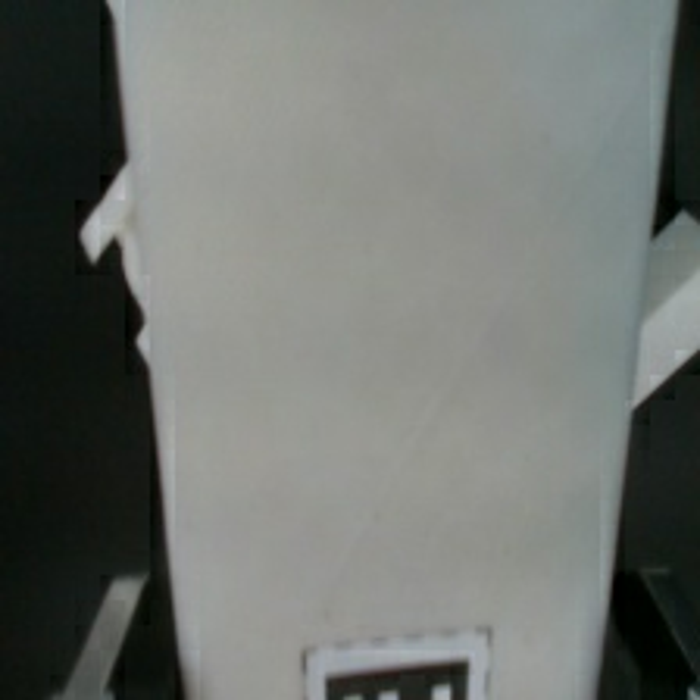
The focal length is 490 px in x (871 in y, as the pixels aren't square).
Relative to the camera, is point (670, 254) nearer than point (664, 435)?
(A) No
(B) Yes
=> B
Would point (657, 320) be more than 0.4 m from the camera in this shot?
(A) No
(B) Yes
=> A
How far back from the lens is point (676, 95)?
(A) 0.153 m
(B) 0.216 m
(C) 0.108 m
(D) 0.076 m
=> B
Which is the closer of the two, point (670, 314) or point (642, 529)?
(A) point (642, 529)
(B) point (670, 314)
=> B
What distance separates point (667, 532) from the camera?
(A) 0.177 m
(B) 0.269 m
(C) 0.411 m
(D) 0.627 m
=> B
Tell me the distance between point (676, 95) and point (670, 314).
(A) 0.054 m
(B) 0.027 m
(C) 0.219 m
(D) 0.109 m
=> A
